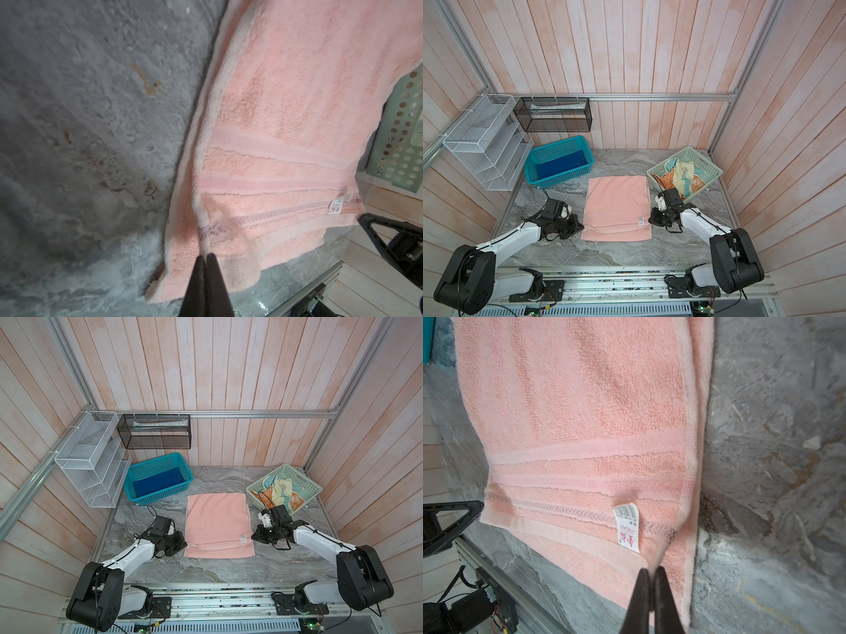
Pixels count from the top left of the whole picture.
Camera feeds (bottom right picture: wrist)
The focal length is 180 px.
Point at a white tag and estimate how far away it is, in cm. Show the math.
Pixel: (628, 528)
Opposite edges: (624, 504), (632, 550)
Size in pixels = √((632 − 624)² + (550 − 504)²) = 47 px
Actual size ≈ 3.7 cm
Depth = focal length × actual size / size in pixels = 180 × 3.7 / 47 = 14.2 cm
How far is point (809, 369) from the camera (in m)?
0.079
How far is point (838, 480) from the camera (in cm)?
8.0
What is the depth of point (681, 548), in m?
0.127
